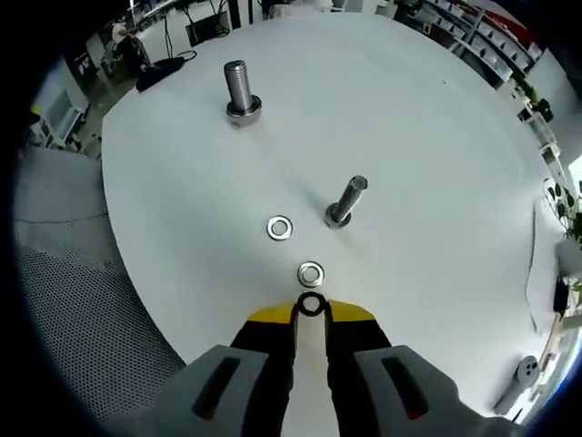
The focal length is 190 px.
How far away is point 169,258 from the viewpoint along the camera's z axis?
13.3 cm

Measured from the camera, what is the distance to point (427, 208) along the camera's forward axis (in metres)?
0.156

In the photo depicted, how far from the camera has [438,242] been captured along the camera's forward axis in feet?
0.480

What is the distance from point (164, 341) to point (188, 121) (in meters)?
0.235

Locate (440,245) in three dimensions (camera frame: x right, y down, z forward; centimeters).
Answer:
(13.1, 2.6, 14.6)

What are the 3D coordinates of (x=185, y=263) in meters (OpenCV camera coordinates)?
(-0.096, 0.038, 0.133)

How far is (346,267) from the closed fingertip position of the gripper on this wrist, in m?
0.031

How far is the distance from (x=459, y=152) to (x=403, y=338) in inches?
9.43

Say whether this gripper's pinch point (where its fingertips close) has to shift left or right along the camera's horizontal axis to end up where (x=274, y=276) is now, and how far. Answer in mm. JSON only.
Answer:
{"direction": "left", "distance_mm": 32}

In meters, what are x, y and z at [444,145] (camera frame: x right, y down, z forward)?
(0.184, -0.094, 0.185)

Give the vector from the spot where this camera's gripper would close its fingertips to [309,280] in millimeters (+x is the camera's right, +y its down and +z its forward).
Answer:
(-6, -9, 7)

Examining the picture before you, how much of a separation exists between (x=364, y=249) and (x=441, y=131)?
20.9cm

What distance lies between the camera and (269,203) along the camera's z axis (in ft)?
0.494

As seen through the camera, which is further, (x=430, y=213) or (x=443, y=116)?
(x=443, y=116)

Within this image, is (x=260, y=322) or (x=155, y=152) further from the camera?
(x=155, y=152)

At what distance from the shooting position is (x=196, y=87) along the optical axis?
200mm

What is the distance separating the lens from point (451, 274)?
13.8 cm

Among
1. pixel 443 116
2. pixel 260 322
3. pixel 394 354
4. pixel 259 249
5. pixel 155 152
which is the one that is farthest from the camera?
pixel 443 116

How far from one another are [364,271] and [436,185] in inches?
4.85

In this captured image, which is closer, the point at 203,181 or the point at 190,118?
the point at 203,181

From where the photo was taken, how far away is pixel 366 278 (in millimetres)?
136

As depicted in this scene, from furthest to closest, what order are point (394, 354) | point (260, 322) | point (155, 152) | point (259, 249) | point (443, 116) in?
point (443, 116) → point (155, 152) → point (259, 249) → point (260, 322) → point (394, 354)

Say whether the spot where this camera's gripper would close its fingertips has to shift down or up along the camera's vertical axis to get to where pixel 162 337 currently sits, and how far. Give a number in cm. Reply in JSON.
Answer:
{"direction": "down", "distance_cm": 5.1}

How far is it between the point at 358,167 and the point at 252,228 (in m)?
0.107

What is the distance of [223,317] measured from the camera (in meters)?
0.123

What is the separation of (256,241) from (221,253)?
0.099 feet

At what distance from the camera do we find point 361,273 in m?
0.137
